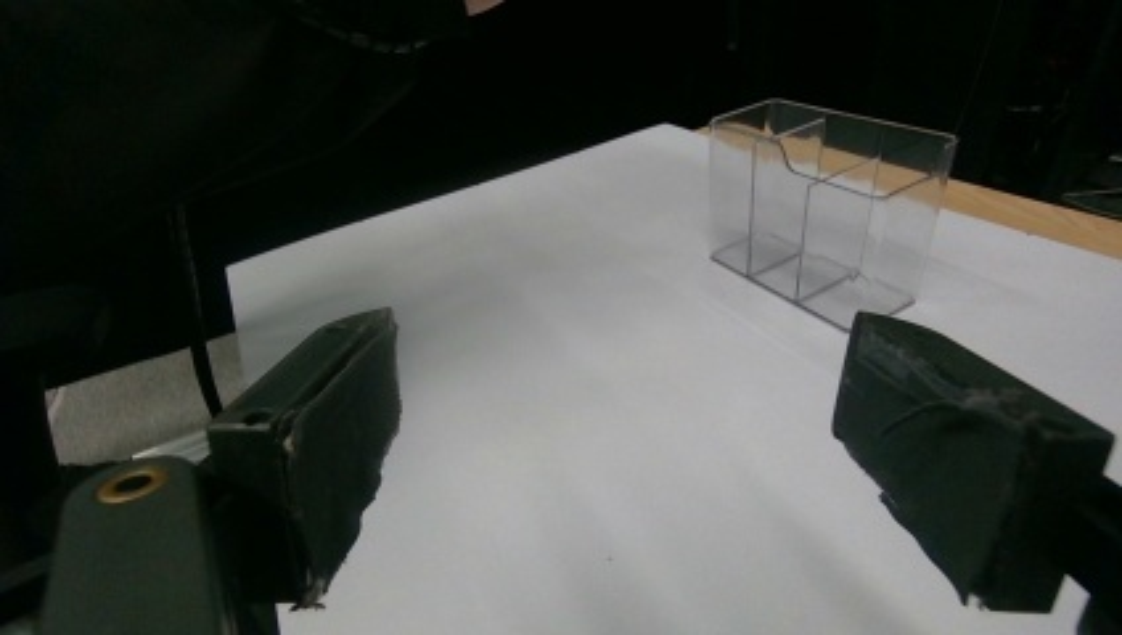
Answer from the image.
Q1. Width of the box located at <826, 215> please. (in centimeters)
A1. 13.3 cm

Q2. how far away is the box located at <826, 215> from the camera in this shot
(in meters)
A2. 0.311 m

